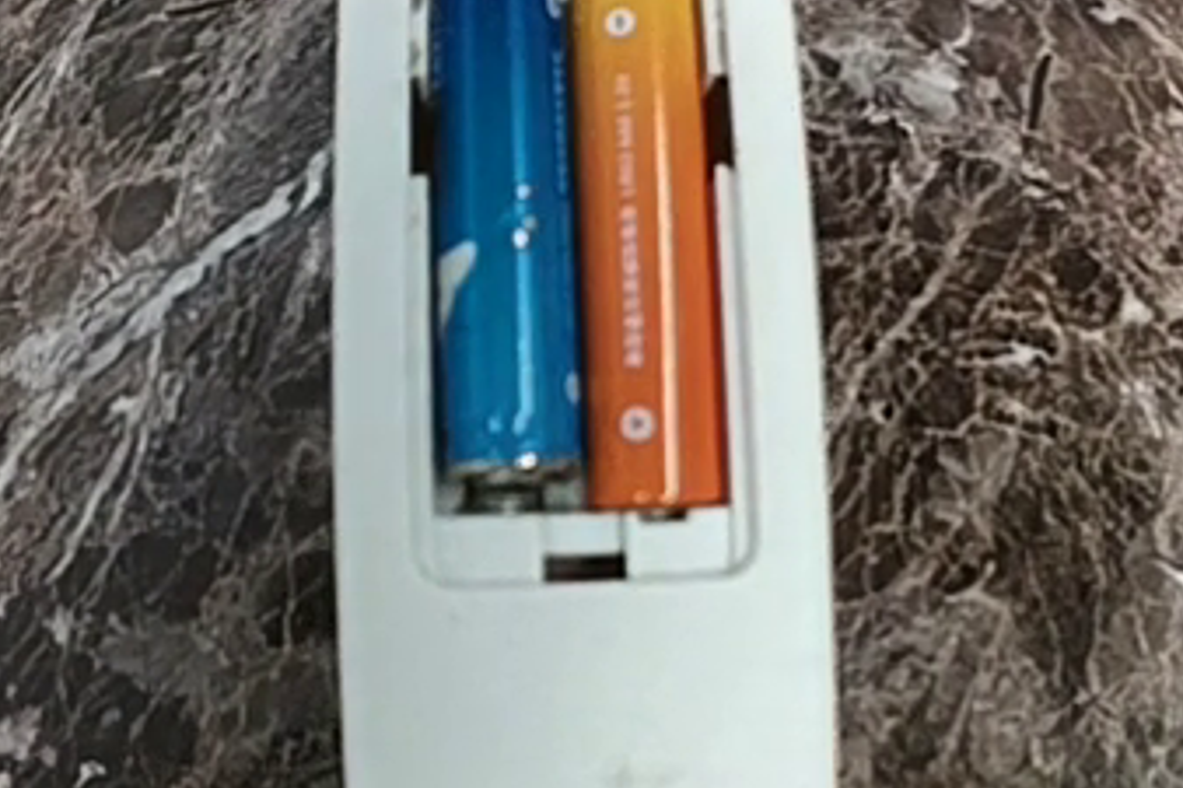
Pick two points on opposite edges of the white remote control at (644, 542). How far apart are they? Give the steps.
Physical span ≈ 3.5 cm
Edge pixels: (337, 542), (831, 542)
Span in the image = 831 − 337 = 494 px
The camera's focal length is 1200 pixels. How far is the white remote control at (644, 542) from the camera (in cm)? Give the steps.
Depth = focal length × physical span ÷ span in the image = 1200 × 3.5 ÷ 494 = 8.5 cm
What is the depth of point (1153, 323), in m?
0.175
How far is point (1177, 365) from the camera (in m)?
0.172
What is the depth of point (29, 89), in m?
0.230
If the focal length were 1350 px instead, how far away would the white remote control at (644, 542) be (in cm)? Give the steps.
Depth = focal length × physical span ÷ span in the image = 1350 × 3.5 ÷ 494 = 9.6 cm
